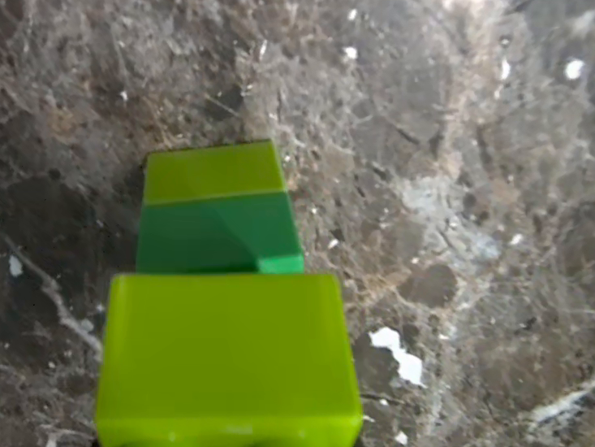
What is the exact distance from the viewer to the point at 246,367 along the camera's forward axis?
0.236 feet

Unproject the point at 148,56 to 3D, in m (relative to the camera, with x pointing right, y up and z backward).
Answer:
(-0.033, 0.035, -0.114)

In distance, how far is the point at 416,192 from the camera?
5.92 inches

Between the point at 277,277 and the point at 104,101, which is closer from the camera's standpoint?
the point at 277,277

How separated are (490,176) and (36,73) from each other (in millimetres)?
116

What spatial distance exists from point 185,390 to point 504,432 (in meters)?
0.184

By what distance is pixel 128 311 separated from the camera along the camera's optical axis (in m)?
0.073

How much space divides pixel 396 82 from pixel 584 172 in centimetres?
6.0

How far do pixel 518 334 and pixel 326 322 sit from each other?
132mm

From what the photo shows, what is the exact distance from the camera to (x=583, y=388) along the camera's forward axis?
8.43 inches

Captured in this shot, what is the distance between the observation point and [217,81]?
12.1 cm

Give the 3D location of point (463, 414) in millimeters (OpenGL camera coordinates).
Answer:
(56, -60, -214)

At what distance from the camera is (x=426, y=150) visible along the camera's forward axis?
14.3cm

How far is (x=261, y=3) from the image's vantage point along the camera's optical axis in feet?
0.368

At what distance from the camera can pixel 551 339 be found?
19.5cm

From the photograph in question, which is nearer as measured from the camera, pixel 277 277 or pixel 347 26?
pixel 277 277

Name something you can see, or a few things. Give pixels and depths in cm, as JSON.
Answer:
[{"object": "lime brick", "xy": [227, 356], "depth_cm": 7.2}]

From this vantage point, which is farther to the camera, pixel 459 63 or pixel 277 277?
pixel 459 63
